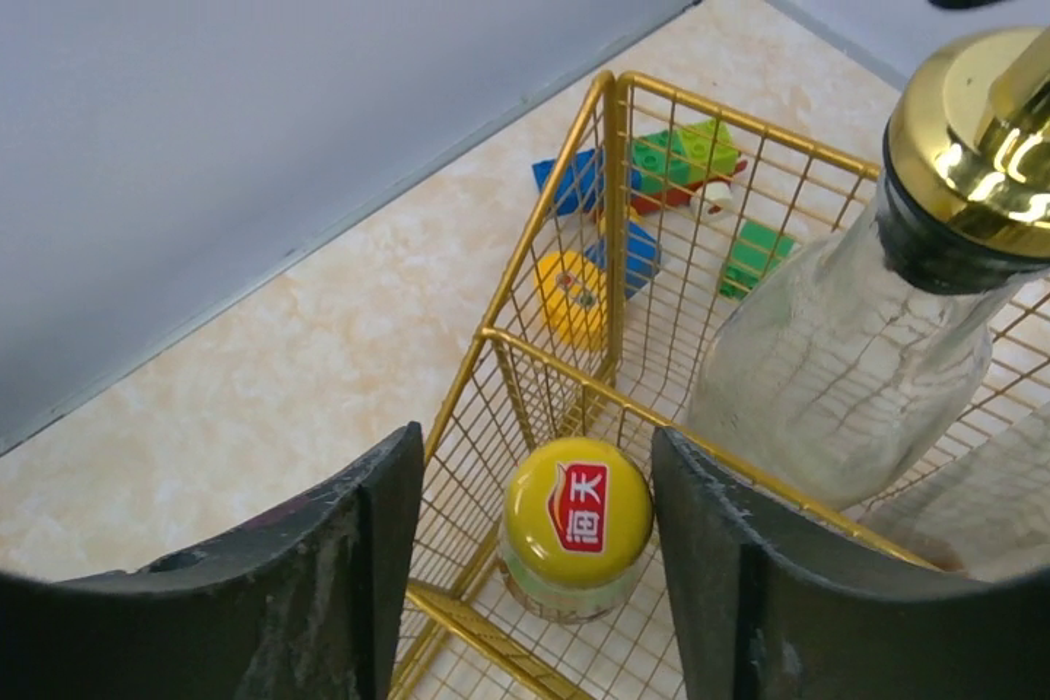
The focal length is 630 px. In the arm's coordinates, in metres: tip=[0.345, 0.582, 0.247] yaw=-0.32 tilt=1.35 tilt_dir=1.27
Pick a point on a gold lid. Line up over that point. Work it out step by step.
Gold lid: at (1028, 145)
Going straight down, the gripper lands at: (537, 441)
Gap right in the image ~ 0.068 m
Gap up in the image ~ 0.007 m
Image right, in the arm's axes = (cos(yaw), sin(yaw)) = (cos(-0.32), sin(-0.32)) = (0.949, -0.315)
Image up, in the arm's axes = (-sin(yaw), cos(yaw)) = (0.315, 0.949)
Move = gap right * image right + gap up * image up = 0.068 * (0.949, -0.315) + 0.007 * (0.315, 0.949) = (0.067, -0.015) m
Goal = tip + move = (0.345, 0.582) + (0.067, -0.015) = (0.412, 0.567) m
Distance to move = sqrt(0.067**2 + (-0.015)**2) = 0.069 m
Lined up before the move (within 0.02 m)? 0.069 >= 0.02, so no
